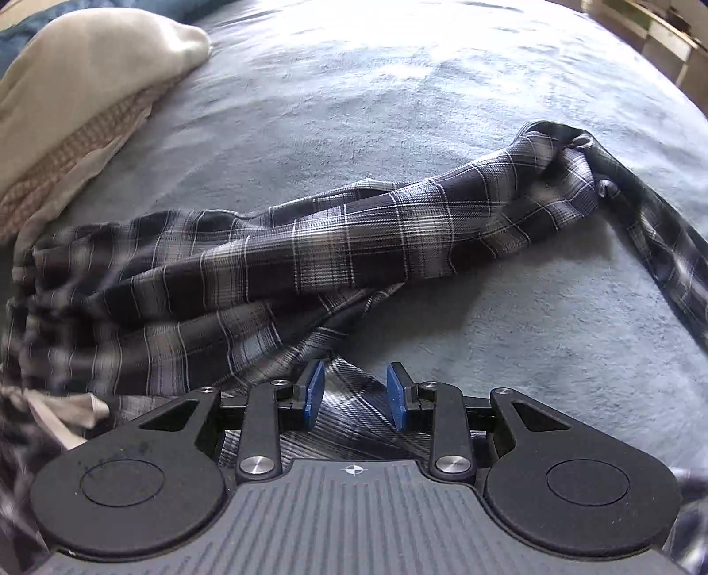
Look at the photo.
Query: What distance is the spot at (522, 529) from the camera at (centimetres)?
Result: Maybe 4.0cm.
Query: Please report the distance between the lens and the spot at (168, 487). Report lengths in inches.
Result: The depth is 1.9in.
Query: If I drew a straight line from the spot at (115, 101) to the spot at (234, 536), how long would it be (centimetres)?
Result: Around 47.5cm.
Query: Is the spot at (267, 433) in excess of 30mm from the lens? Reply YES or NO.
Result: YES
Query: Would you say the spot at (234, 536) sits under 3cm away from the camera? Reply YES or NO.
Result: NO
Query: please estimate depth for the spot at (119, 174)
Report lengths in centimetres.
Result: The depth is 32.0cm.
